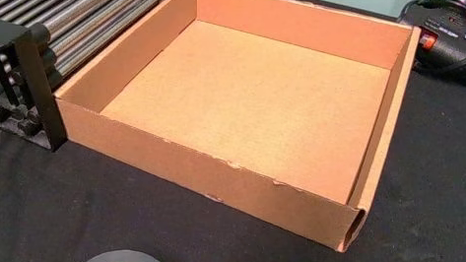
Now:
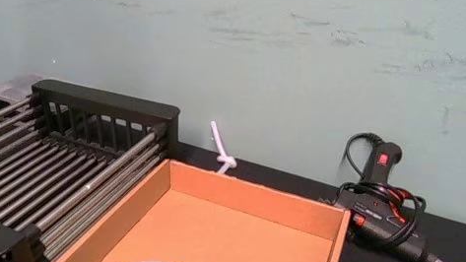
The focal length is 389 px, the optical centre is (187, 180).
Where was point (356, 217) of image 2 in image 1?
[424, 37]
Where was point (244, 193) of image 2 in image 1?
[288, 16]
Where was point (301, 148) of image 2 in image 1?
out of view
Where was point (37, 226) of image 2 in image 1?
[45, 25]
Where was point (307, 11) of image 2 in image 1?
out of view
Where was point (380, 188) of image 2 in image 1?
out of view
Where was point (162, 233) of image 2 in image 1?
[190, 63]
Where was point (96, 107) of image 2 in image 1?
out of view
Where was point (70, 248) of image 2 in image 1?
[85, 65]
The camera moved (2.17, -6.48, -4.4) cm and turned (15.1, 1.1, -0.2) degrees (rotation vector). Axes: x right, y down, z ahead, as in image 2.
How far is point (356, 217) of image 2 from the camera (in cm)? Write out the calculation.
Same point in image 1: (424, 37)
Lens distortion: small
Corrected for the turn = (424, 37) rotated by (-15.1, -1.1, 0.2) degrees = (401, 147)
Parallax in y = 147 - 217 = -70 px
Pixels from centre = 147 - 180 = -33 px
Depth = (focal length * move down - pixels from centre * move ahead) / parallax = (389 * (-6.48) - (-33) * (-4.4)) / (-70) = (-2520.72 - 145.2) / (-70) = -2665.92 / (-70) = 38.1 cm
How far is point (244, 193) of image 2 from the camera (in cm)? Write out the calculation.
Same point in image 1: (288, 16)
Lens distortion: small
Corrected for the turn = (288, 16) rotated by (-15.1, -1.1, 0.2) degrees = (274, 128)
Parallax in y = 128 - 193 = -65 px
Pixels from centre = 128 - 180 = -52 px
Depth = (focal length * move down - pixels from centre * move ahead) / parallax = (389 * (-6.48) - (-52) * (-4.4)) / (-65) = (-2520.72 - 228.8) / (-65) = -2749.52 / (-65) = 42.3 cm
